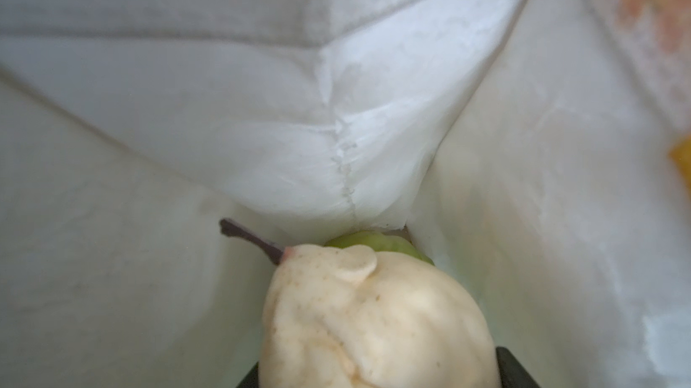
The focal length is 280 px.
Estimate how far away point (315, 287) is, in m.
0.072
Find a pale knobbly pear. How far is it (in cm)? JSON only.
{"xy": [370, 323], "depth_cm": 6.8}
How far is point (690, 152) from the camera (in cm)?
4.7
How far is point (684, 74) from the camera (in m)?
0.047
